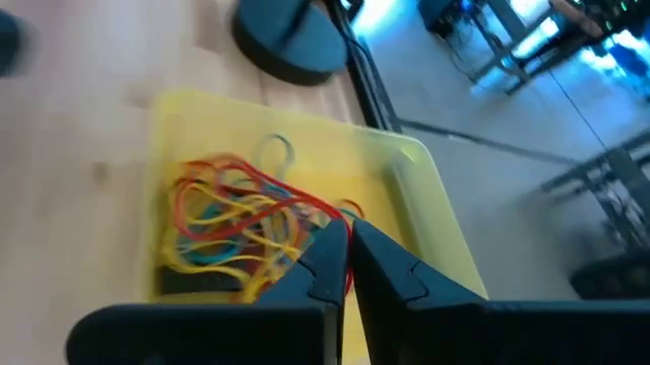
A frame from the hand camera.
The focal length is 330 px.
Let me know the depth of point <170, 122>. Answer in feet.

0.8 ft

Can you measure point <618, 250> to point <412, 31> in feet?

8.1 ft

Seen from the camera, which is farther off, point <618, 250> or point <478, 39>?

point <478, 39>

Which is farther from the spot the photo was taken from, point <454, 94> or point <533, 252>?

point <454, 94>

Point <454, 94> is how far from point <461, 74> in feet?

1.4 ft

